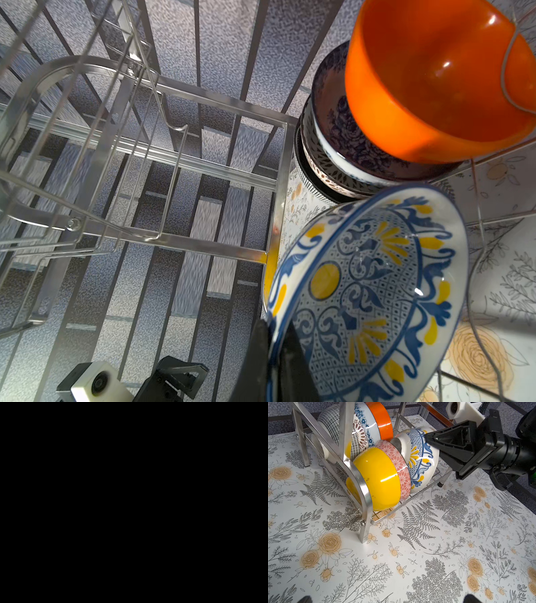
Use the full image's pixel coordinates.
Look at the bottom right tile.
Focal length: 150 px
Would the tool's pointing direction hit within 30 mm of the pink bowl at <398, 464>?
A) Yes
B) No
B)
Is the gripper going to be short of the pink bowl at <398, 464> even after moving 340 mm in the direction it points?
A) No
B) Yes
A)
